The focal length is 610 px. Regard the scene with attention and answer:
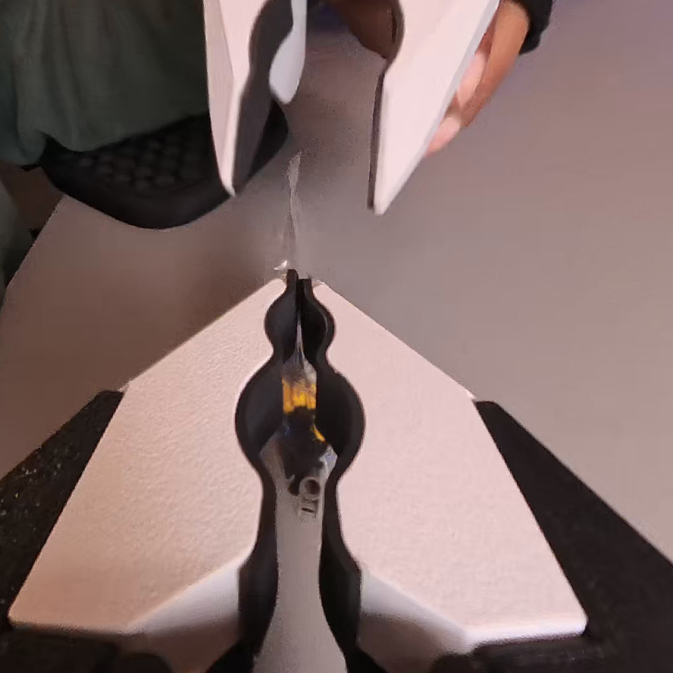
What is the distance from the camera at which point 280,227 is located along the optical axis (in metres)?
0.34

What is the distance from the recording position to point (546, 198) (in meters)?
0.30

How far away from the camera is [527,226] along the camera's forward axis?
293 mm

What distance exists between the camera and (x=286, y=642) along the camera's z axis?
0.20 meters

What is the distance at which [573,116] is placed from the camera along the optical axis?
335mm

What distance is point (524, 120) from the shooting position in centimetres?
34.2

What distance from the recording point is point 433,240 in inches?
11.93

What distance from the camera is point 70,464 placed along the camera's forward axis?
3.18 inches

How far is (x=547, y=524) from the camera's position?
0.250 ft
